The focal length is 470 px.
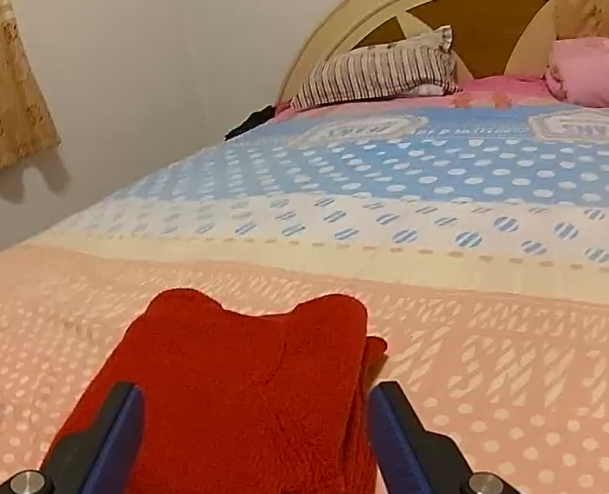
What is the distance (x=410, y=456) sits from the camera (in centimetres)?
8.7

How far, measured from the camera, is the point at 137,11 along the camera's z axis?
1.959m

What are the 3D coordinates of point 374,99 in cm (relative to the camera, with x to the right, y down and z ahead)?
(25.1, -51.5, 159.2)

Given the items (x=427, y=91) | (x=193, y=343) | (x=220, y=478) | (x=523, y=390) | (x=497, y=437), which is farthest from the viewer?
(x=427, y=91)

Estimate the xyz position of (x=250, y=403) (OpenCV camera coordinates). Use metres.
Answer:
(-0.028, 0.085, 0.248)

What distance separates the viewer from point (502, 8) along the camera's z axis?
149.1 centimetres

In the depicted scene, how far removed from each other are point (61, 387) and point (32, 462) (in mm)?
94

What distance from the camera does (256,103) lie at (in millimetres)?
2226

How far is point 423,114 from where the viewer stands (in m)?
1.214

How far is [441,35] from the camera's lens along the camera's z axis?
1.633 metres

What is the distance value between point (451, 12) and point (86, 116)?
1.540 m

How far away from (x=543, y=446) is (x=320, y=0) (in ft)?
6.626

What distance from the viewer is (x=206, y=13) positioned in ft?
7.051

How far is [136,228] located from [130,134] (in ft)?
4.753

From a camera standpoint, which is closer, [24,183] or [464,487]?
[464,487]

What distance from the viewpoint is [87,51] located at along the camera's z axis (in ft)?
5.793

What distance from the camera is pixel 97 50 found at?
180.2cm

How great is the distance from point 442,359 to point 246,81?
6.900ft

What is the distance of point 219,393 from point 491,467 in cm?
16.4

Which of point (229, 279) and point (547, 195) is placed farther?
point (547, 195)

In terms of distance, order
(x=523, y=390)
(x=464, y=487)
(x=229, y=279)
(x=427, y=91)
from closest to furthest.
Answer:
(x=464, y=487), (x=523, y=390), (x=229, y=279), (x=427, y=91)

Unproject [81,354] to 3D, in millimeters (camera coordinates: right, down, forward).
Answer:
(-215, 104, 415)
